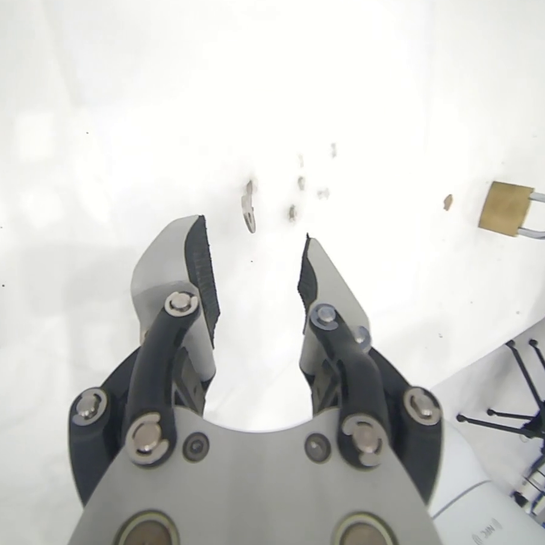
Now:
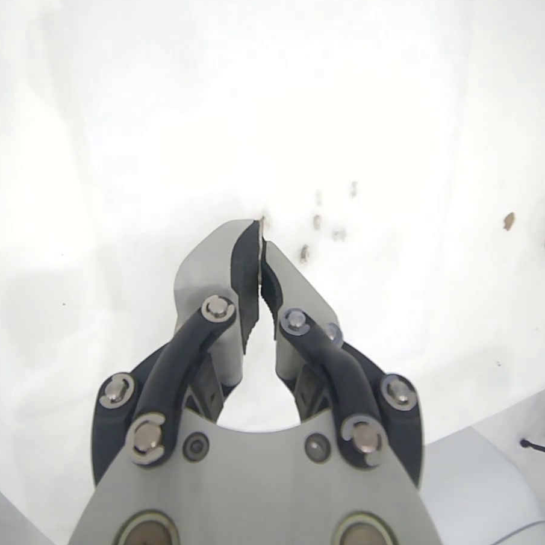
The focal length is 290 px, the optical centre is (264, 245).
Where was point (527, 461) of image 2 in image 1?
[463, 434]
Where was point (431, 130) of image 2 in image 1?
[383, 112]
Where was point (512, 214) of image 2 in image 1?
[450, 196]
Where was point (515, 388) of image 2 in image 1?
[455, 358]
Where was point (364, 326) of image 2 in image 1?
hidden
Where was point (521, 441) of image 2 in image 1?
[457, 415]
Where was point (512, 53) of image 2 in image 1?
[452, 46]
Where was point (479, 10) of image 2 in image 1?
[425, 2]
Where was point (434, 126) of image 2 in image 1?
[385, 108]
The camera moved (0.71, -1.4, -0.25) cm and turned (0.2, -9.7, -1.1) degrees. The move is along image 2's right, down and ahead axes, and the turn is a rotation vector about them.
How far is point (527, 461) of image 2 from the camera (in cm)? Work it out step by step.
In image 1: (463, 434)
Lens distortion: too large to triangulate
Estimated depth ≈ 193.8 cm
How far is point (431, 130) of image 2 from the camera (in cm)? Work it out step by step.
In image 1: (383, 112)
Lens distortion: small
Without the rotation = (383, 112) rotated by (-0.2, 9.7, 1.1) degrees = (448, 104)
Shift in y = 104 - 130 = -26 px
Pixels from centre = 104 - 245 = -141 px
Depth = (focal length × move down - pixels from centre × move ahead) / shift = (290 × (-1.4) - (-141) × (-0.25)) / (-26) = (-406 - 35.25) / (-26) = -441.25 / (-26) = 17.0 cm
